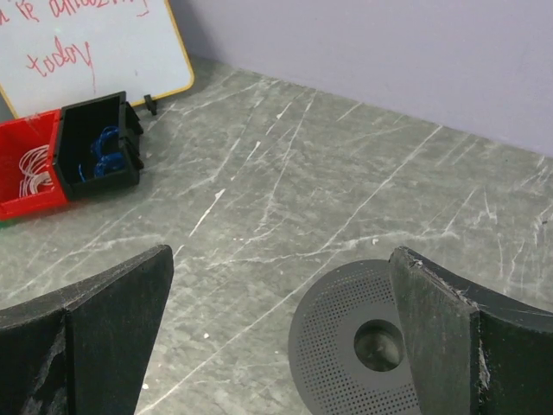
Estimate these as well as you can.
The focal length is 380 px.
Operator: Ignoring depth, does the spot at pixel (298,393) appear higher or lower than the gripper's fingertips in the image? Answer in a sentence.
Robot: The spot at pixel (298,393) is lower in the image.
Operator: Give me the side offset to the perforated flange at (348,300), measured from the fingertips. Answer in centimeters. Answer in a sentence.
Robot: It comes to 6.7 centimeters to the right.
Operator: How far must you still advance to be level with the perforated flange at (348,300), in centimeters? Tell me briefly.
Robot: 11.5 centimeters forward.
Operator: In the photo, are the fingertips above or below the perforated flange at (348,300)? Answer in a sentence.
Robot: The fingertips appear above the perforated flange at (348,300) in the photo.
